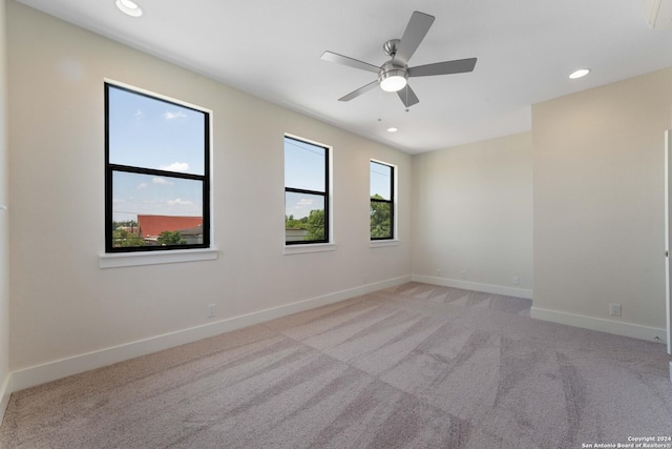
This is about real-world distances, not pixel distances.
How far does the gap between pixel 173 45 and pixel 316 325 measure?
3.13m

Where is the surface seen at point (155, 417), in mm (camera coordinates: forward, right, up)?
(1691, -1112, -1193)

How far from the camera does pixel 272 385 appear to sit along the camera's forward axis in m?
2.03

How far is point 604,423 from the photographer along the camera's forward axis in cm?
163

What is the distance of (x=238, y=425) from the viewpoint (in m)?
1.63

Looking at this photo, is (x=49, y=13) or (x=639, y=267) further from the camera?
(x=639, y=267)

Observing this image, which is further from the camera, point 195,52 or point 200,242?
point 200,242

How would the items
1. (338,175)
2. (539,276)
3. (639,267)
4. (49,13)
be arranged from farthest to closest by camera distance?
(338,175) → (539,276) → (639,267) → (49,13)

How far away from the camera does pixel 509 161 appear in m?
4.66

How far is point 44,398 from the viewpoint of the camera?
6.14 ft

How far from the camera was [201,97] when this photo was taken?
9.36 feet

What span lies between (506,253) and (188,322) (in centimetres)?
485

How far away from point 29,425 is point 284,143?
3.19m

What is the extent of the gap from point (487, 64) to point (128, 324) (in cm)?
408

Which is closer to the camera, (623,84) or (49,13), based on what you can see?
(49,13)

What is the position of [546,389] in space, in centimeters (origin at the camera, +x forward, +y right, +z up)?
(197, 151, -118)

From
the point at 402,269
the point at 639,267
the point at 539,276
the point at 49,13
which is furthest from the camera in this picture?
the point at 402,269

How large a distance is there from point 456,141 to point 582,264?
110 inches

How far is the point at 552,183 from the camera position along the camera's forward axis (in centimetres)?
340

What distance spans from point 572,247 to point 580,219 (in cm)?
34

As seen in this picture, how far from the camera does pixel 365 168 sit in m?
4.83

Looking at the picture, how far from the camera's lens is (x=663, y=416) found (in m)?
1.68

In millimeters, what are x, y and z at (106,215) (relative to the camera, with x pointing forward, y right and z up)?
(2355, -1973, 81)
